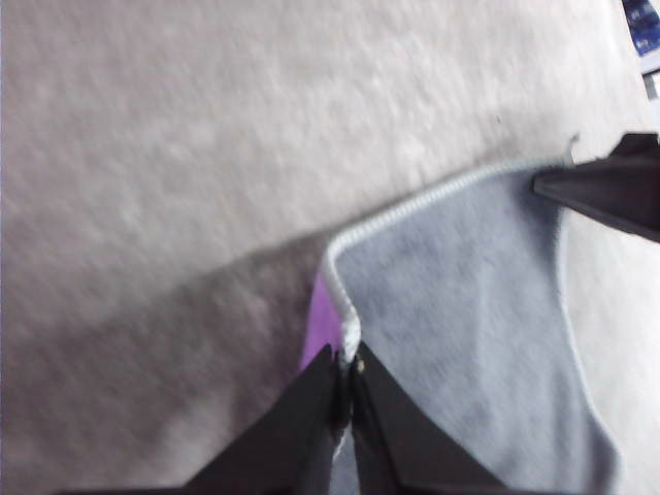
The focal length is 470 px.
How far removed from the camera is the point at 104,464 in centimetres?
11.1

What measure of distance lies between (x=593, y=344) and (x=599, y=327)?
0.022 metres

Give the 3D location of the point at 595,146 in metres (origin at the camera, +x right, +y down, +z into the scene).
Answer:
(0.224, -0.089, 0.419)

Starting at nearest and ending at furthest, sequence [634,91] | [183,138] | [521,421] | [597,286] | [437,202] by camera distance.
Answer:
1. [183,138]
2. [437,202]
3. [521,421]
4. [597,286]
5. [634,91]

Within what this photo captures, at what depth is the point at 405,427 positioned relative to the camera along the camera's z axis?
0.083 meters

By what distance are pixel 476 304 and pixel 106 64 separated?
0.181 m

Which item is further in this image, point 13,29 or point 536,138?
point 536,138

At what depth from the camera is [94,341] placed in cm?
11.3

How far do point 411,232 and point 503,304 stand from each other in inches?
3.25

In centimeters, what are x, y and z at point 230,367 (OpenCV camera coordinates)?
(-3.3, 3.5, 13.6)

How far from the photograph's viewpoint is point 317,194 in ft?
0.564

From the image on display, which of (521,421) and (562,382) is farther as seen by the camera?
(562,382)

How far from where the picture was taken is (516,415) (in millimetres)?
238

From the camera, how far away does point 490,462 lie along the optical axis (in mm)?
215

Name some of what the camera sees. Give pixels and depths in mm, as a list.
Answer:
- light hem (351, 325): 119 mm

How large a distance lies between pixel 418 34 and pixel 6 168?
0.645ft

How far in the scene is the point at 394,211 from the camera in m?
0.192

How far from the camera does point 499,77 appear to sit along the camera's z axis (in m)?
0.299
